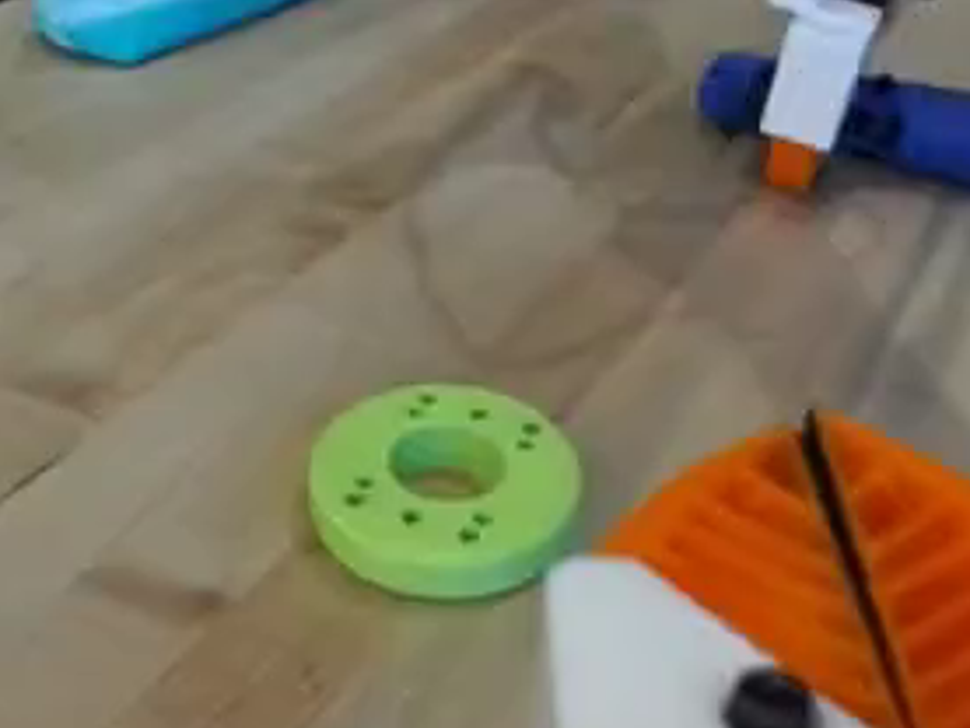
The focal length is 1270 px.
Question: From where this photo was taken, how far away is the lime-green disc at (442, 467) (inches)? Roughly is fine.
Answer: 17

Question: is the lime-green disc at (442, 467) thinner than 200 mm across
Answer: yes

